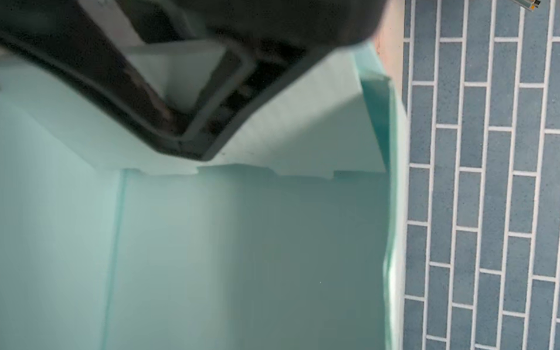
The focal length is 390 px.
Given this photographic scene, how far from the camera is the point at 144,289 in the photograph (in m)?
0.159

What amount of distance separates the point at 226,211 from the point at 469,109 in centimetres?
53.2

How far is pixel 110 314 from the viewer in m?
0.162

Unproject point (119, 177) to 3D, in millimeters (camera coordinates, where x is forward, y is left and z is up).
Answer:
(159, 53, -1)

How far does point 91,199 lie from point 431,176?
0.556 metres

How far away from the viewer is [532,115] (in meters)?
0.523

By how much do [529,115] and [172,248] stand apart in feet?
1.840

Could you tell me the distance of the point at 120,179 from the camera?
0.524 feet

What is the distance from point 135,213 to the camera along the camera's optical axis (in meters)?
0.160

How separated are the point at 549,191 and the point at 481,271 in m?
0.163

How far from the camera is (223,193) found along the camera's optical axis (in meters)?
0.152

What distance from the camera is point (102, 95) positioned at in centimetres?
8.8

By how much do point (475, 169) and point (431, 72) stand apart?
16.1 centimetres

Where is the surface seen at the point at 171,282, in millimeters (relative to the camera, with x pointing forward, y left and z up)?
(157, 36, -36)

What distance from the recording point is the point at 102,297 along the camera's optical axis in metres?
0.159

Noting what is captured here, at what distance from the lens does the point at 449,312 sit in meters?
0.633

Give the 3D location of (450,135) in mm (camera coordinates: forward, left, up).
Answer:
(589, -273, 59)

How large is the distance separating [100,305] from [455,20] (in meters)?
0.580
